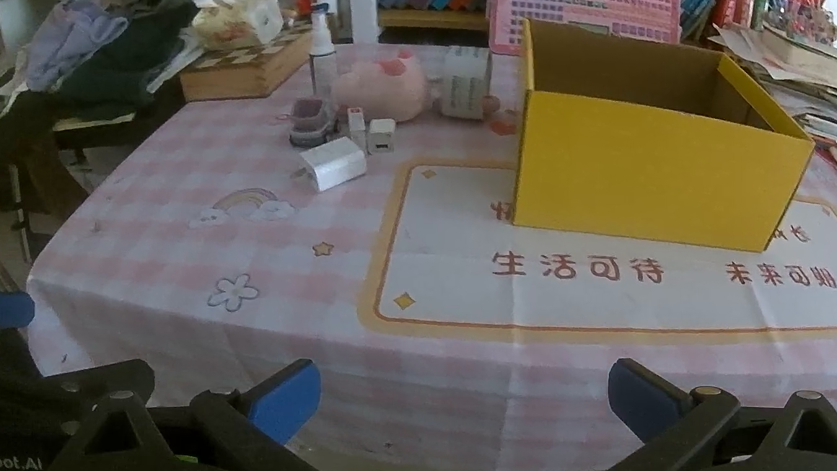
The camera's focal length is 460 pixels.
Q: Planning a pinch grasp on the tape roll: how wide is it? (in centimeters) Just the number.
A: 4.8
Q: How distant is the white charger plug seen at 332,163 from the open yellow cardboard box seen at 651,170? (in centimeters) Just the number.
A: 26.6
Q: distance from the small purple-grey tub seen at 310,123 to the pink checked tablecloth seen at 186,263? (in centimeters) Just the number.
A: 19.1
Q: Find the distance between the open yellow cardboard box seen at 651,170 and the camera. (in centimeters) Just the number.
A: 32.2
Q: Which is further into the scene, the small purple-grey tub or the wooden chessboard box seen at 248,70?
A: wooden chessboard box
